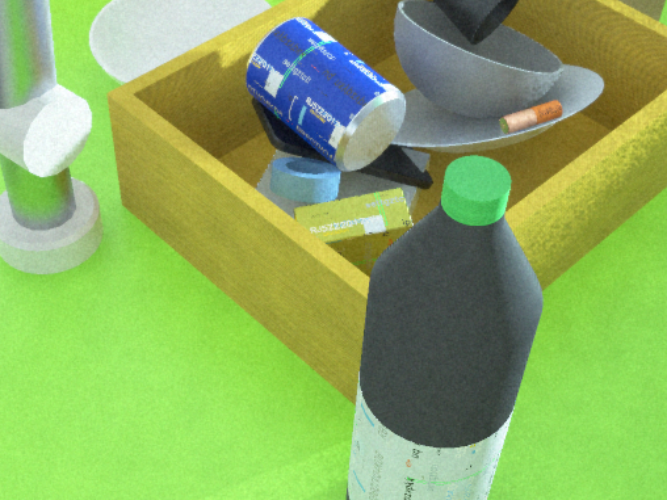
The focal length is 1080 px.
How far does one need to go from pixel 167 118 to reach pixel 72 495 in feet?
1.009

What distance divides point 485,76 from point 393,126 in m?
0.089

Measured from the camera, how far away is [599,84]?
888 millimetres

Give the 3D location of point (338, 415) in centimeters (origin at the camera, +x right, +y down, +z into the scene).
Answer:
(0.3, 11.8, 77.0)

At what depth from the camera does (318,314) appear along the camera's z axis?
0.747 m

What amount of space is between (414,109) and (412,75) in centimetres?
8.0

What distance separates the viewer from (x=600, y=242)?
0.898 metres

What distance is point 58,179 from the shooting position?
2.640ft

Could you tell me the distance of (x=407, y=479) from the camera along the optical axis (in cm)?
60.4

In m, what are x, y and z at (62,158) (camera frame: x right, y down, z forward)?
(-0.197, -0.067, 0.779)

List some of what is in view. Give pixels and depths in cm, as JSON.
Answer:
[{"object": "can", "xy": [324, 93], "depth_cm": 79.0}, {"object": "battery", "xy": [531, 117], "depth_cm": 85.5}, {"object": "bottle", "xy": [440, 368], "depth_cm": 52.4}]

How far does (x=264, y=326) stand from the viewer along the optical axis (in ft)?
2.689

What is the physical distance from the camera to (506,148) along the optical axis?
968 millimetres

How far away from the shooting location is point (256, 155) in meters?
0.947
